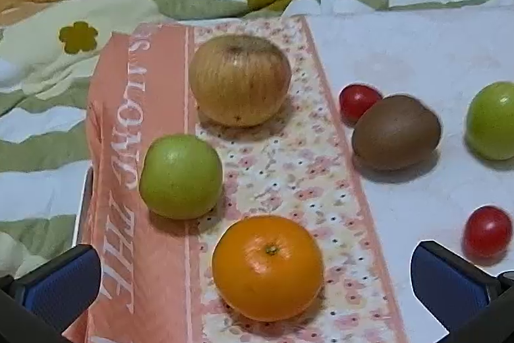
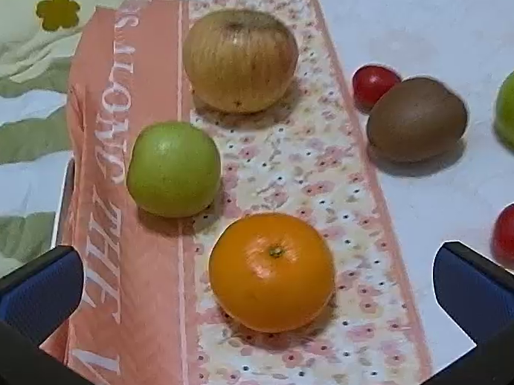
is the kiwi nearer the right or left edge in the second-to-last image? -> right
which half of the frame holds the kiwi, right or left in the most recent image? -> right
